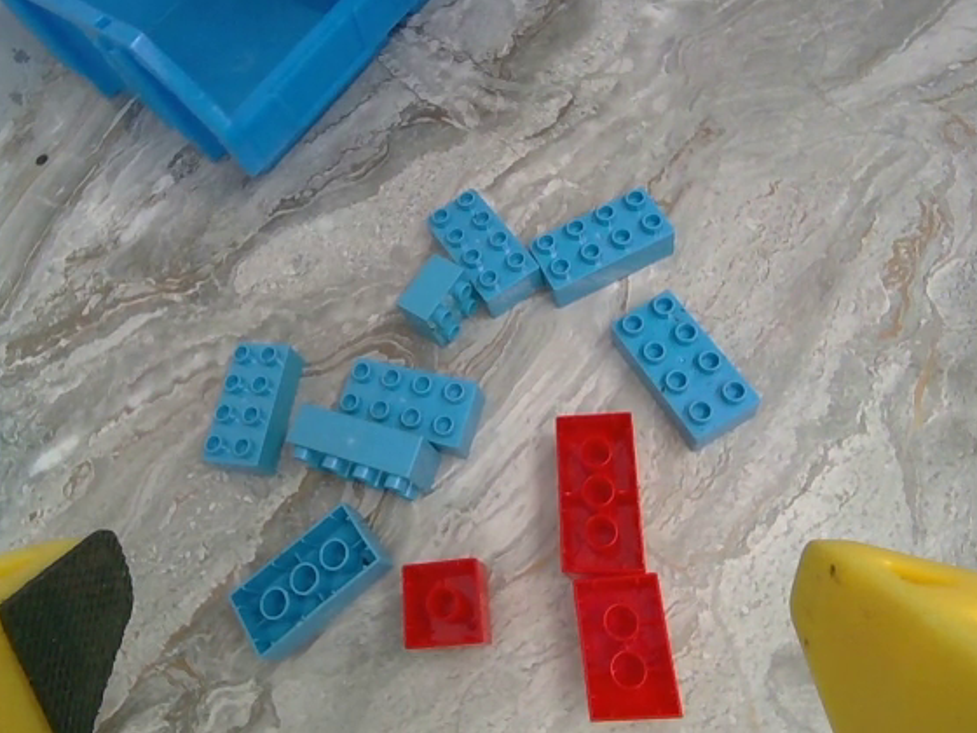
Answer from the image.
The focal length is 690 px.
Query: How far does the small square at (447, 590) sit to either side of the jaws, in meters?
Result: 0.001 m left.
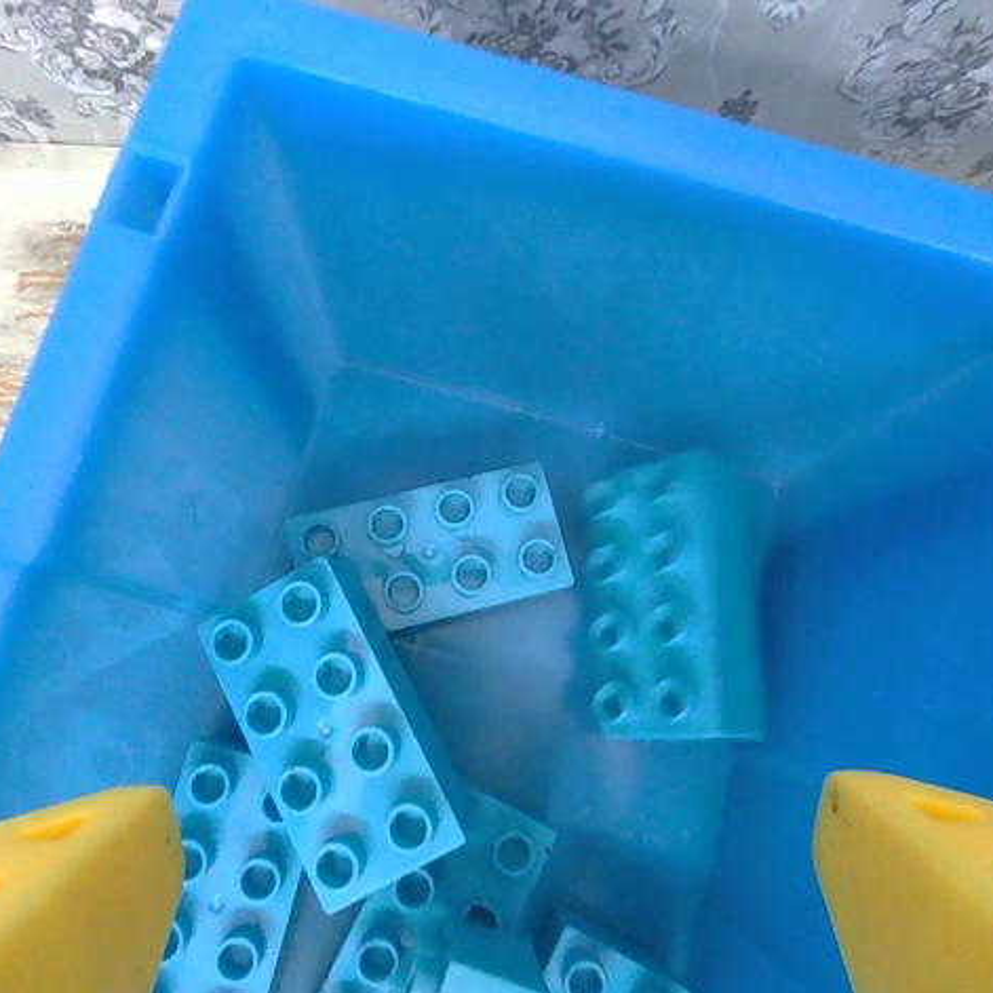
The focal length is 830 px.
Query: How far does the light blue brick at (481, 884) sit to either side of the jaws, in meters?
Result: 0.002 m left.
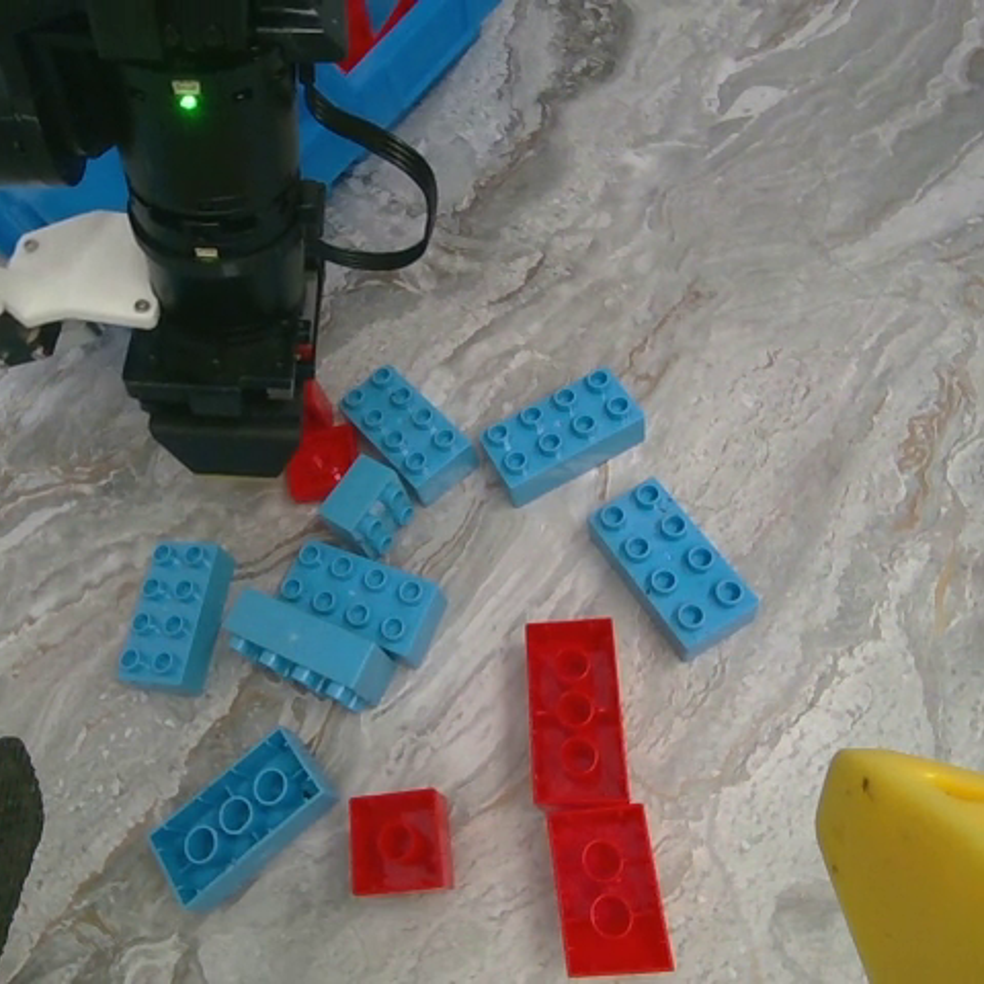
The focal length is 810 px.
Query: How far does the small square at (400, 829) sit to either side of the jaws, in meters?
Result: 0.005 m left.
